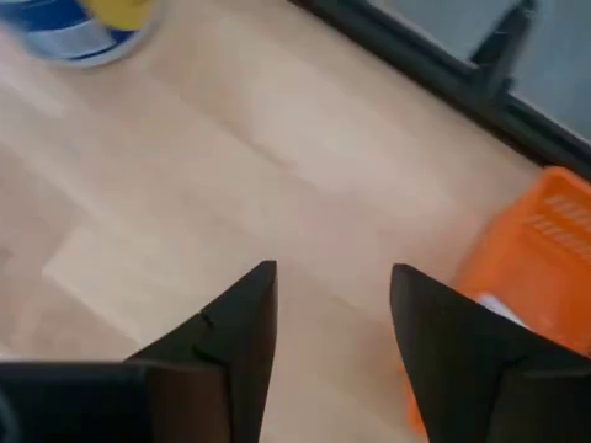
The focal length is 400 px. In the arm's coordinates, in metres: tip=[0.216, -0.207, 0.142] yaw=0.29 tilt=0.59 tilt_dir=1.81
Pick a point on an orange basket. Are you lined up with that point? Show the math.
Orange basket: at (573, 260)
Going straight down, the gripper lands at: (307, 304)
Error right in the image: about 0.168 m
Error up in the image: about 0.027 m
Image right, in the arm's axes = (cos(yaw), sin(yaw)) = (cos(0.29), sin(0.29)) = (0.958, 0.286)
Image up, in the arm's axes = (-sin(yaw), cos(yaw)) = (-0.286, 0.958)
Move = error right * image right + error up * image up = 0.168 * (0.958, 0.286) + 0.027 * (-0.286, 0.958) = (0.153, 0.074) m
New position = tip + move = (0.216, -0.207) + (0.153, 0.074) = (0.369, -0.133) m
Distance to move = sqrt(0.153^2 + 0.074^2) = 0.170 m
Lined up (within 0.02 m)? 0.170 >= 0.02, so no
